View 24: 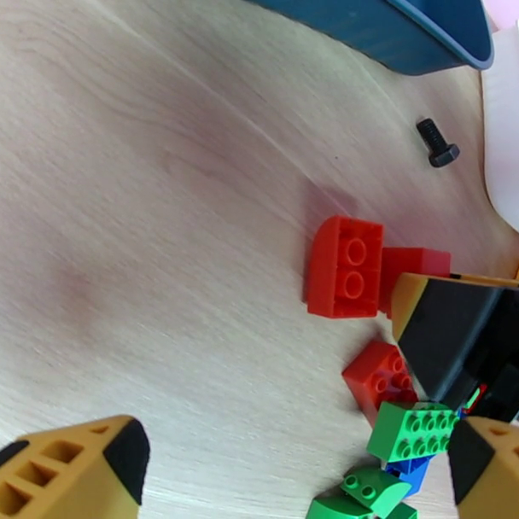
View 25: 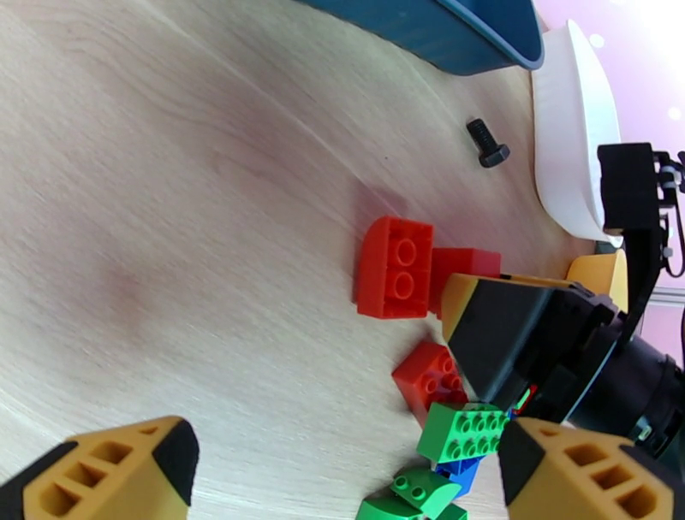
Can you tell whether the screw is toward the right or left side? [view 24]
right

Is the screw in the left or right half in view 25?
right

